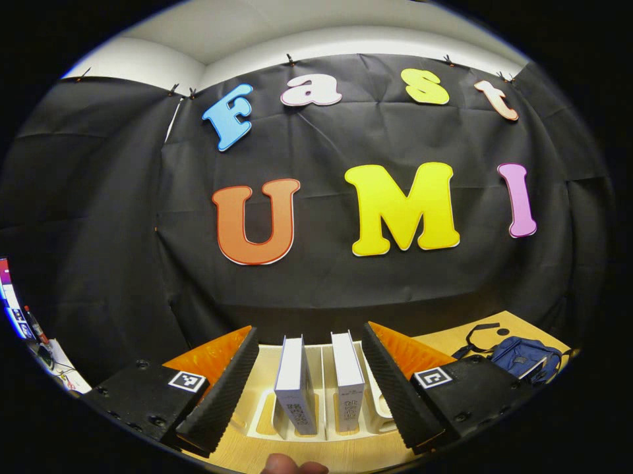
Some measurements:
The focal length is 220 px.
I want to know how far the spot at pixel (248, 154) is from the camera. ~59.8 centimetres
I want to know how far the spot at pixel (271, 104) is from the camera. ~60.3 centimetres
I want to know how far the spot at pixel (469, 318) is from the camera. ~51.2 centimetres
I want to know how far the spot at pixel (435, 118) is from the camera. ~51.9 centimetres
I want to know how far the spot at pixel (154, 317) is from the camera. ~50.7 centimetres
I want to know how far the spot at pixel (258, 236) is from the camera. ~56.9 centimetres
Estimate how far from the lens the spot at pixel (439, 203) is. ~50.4 centimetres
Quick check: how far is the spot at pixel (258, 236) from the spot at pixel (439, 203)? ~51.9 centimetres
